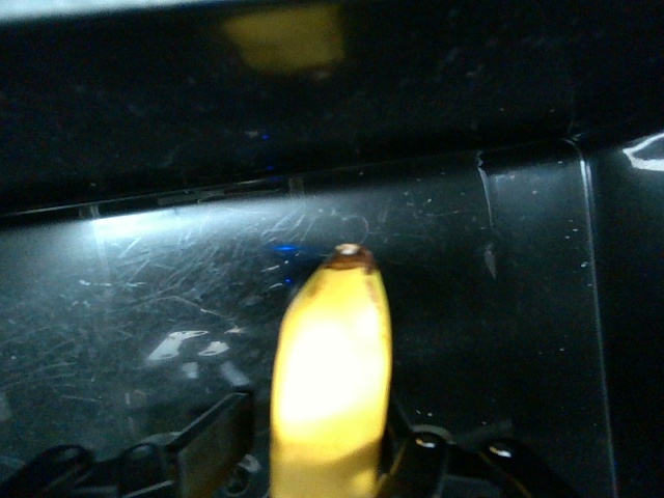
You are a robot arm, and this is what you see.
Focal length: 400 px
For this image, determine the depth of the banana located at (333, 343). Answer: roughly 4.0 inches
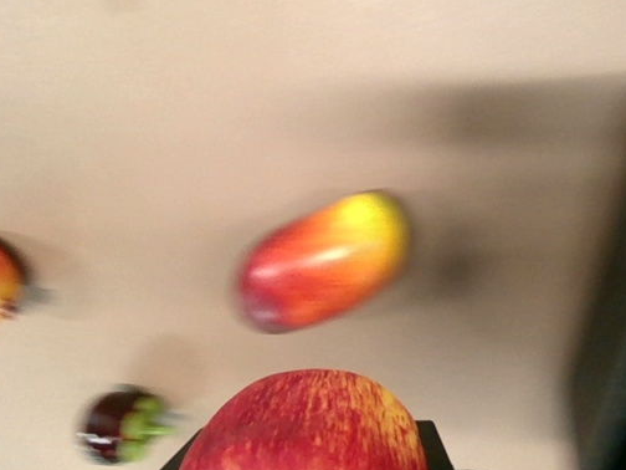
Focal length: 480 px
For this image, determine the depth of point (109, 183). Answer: roughly 14.2 inches
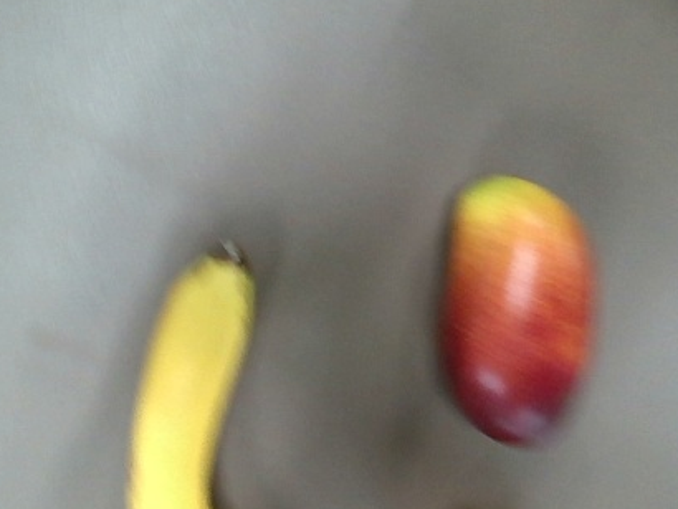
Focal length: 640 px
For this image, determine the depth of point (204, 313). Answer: roughly 10.2 inches
